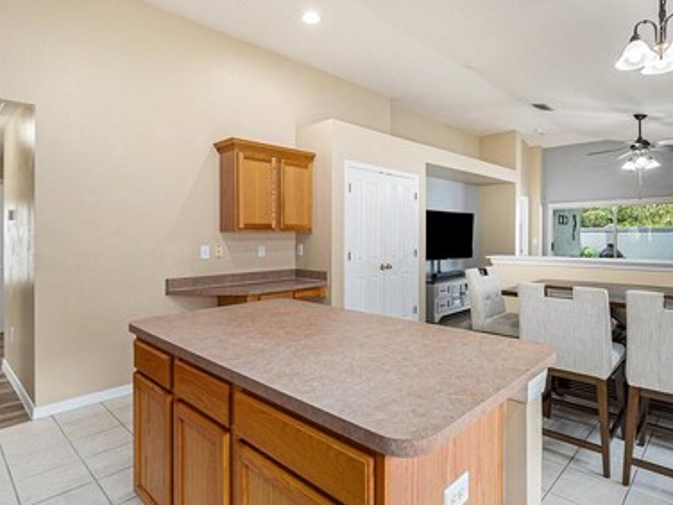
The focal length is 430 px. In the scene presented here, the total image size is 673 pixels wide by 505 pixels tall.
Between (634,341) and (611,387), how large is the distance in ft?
4.33

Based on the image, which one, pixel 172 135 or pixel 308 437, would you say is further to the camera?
pixel 172 135

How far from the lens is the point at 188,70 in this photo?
12.7 feet

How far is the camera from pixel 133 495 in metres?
2.25

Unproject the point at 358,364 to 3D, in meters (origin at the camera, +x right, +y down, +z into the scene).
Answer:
(0.08, 0.35, 1.33)

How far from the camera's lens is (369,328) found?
180cm

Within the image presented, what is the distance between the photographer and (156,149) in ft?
12.2

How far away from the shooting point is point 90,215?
134 inches

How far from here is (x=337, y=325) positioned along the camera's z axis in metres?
1.89

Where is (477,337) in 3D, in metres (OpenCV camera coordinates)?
(0.53, 0.32, 1.57)

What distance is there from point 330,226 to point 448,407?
3.45m

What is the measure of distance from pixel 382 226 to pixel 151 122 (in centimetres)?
252

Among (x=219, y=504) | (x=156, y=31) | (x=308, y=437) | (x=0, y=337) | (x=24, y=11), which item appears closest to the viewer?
(x=308, y=437)

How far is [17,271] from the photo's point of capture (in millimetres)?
3830

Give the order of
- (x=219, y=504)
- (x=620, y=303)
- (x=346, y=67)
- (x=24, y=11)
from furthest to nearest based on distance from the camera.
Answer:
(x=346, y=67), (x=24, y=11), (x=620, y=303), (x=219, y=504)

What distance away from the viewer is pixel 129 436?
2.90 m

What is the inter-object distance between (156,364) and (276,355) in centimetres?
63

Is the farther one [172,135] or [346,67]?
[346,67]

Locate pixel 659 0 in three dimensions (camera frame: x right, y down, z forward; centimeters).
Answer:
(192, -149, 240)

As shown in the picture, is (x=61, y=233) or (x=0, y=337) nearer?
(x=61, y=233)

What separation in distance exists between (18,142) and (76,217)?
102 centimetres

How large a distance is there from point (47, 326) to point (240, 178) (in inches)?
72.5

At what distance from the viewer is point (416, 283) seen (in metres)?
5.35
